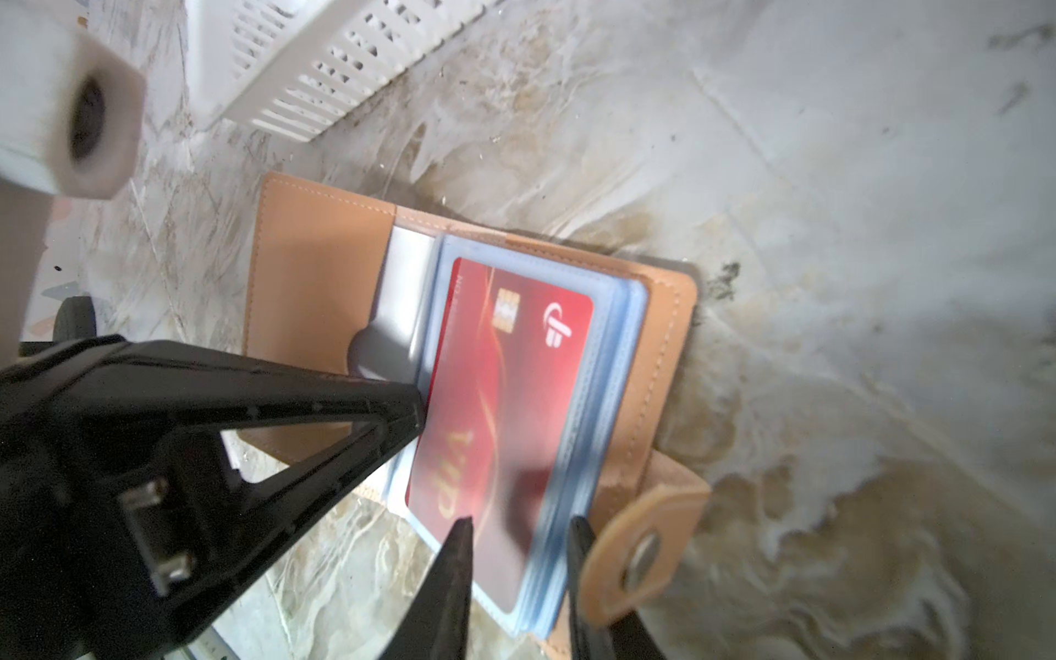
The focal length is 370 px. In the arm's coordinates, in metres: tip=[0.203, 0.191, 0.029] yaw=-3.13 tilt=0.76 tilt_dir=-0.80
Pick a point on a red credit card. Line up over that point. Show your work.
Red credit card: pixel (515, 326)
Going straight down, the gripper lands at: (531, 533)
Gap right in the picture ≈ -0.004 m
Gap up in the picture ≈ 0.052 m
Picture right, in the arm's axes = (cos(yaw), sin(yaw)) = (cos(-3.13), sin(-3.13)) = (-1.000, -0.012)
Picture up, in the arm's axes = (-sin(yaw), cos(yaw)) = (0.012, -1.000)
Move = gap right · picture right + gap up · picture up = -0.004 · (-1.000, -0.012) + 0.052 · (0.012, -1.000) = (0.005, -0.052) m
New position = tip + move = (0.203, 0.191) + (0.005, -0.052) = (0.208, 0.139) m
Length of the move = √(0.005² + (-0.052)²) = 0.052 m
Lined up before the move (within 0.02 m)? 0.052 ≥ 0.02, so no
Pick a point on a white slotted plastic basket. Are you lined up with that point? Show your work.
White slotted plastic basket: pixel (287, 62)
Going straight down, the gripper lands at: (531, 533)
Gap right in the picture ≈ -0.078 m
Gap up in the picture ≈ 0.135 m
Picture right, in the arm's axes = (cos(yaw), sin(yaw)) = (cos(-3.13), sin(-3.13)) = (-1.000, -0.012)
Picture up, in the arm's axes = (-sin(yaw), cos(yaw)) = (0.012, -1.000)
Move = gap right · picture right + gap up · picture up = -0.078 · (-1.000, -0.012) + 0.135 · (0.012, -1.000) = (0.080, -0.134) m
New position = tip + move = (0.203, 0.191) + (0.080, -0.134) = (0.283, 0.057) m
Length of the move = √(0.080² + (-0.134)²) = 0.156 m
Lined up (within 0.02 m)? 0.156 ≥ 0.02, so no
